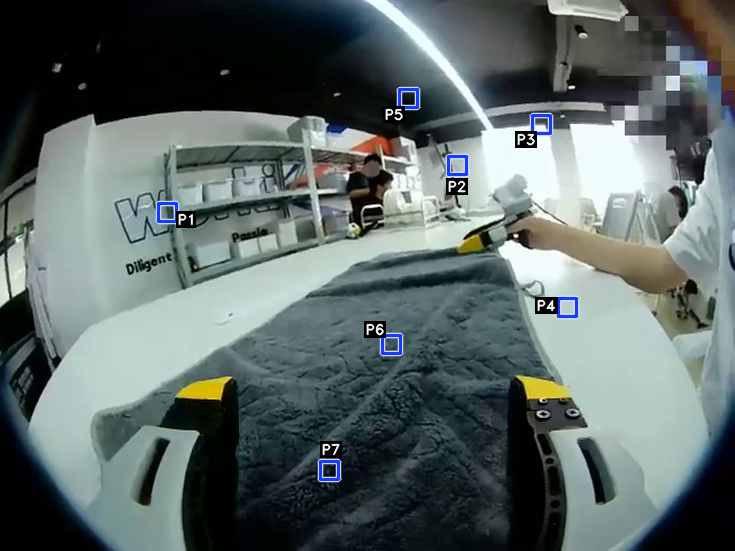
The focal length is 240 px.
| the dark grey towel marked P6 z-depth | 0.21 m |
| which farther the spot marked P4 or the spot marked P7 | the spot marked P4 |
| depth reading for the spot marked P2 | 5.97 m |
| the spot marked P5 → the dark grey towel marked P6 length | 4.75 m |
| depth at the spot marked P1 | 1.75 m |
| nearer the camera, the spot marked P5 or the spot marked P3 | the spot marked P5 |
